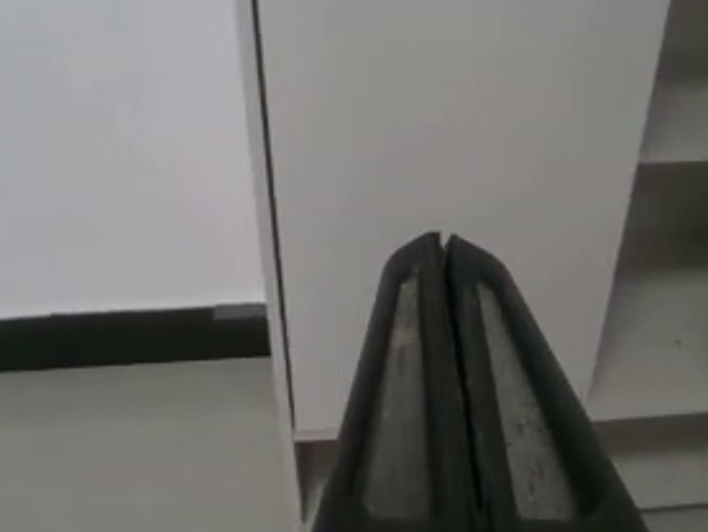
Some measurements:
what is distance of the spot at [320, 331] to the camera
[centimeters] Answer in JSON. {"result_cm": 68.9}
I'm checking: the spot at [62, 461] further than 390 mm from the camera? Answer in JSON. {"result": true}
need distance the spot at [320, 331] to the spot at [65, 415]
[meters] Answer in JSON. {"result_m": 0.440}
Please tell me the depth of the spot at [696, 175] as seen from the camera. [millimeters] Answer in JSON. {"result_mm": 950}
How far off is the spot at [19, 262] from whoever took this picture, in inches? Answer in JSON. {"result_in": 38.0}
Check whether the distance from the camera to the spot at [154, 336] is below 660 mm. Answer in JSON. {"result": false}
